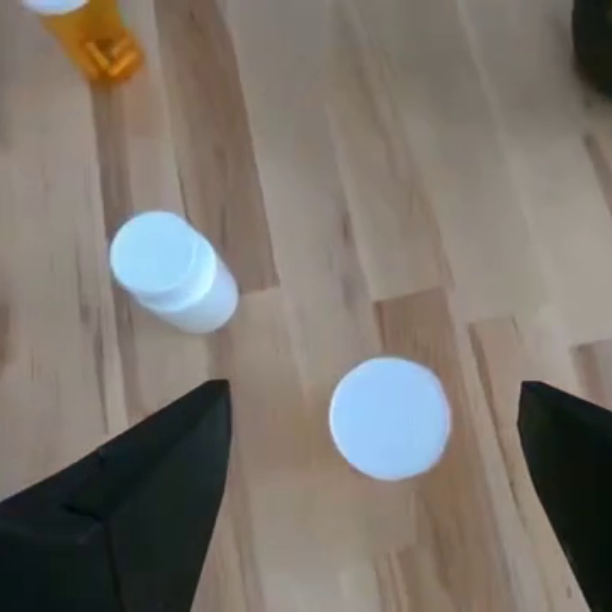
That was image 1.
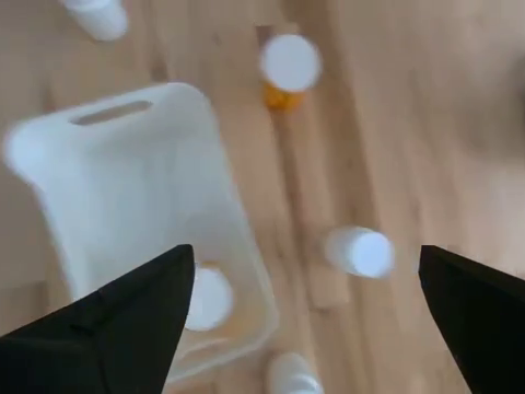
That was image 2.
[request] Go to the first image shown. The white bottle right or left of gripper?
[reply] Left
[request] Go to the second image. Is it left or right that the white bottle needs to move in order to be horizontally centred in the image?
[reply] Left
